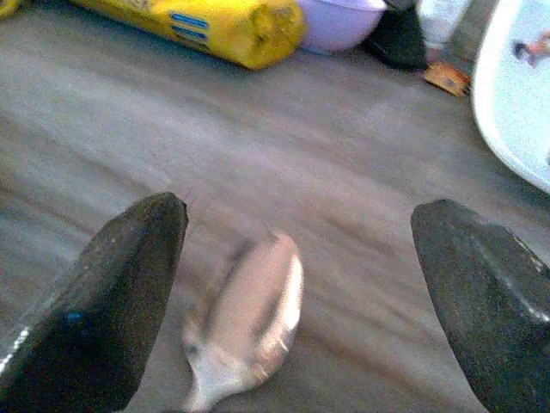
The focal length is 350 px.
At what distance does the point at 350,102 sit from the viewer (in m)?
0.34

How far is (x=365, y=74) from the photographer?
0.41 meters

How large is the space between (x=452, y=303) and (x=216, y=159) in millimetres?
178

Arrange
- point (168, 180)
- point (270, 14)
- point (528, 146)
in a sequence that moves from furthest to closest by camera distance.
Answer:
point (270, 14), point (528, 146), point (168, 180)

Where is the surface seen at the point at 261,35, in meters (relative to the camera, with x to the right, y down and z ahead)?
(-0.012, -0.139, 0.293)

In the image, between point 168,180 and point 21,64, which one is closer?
point 168,180

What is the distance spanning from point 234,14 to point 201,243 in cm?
19.8

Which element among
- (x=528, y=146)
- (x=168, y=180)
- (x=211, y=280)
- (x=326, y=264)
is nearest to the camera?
(x=211, y=280)

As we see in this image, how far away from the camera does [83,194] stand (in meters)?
0.18

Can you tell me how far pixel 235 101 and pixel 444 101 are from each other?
0.815ft

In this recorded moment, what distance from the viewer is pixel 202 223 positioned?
0.18 metres

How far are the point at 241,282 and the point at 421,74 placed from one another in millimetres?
405

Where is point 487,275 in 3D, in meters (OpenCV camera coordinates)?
(0.041, 0.015, 0.066)

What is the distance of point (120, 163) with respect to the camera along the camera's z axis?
20.5 centimetres

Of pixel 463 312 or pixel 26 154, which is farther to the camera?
pixel 26 154

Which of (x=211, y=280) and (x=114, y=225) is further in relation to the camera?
(x=211, y=280)

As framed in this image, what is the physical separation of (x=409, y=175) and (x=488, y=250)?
20.3cm

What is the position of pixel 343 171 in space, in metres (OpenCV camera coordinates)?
(0.049, -0.020, 0.248)

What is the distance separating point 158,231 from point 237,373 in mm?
68

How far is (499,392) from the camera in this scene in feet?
0.21

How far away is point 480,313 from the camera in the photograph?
2.68 inches

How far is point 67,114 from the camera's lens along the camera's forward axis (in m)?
0.23

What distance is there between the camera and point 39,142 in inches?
8.04
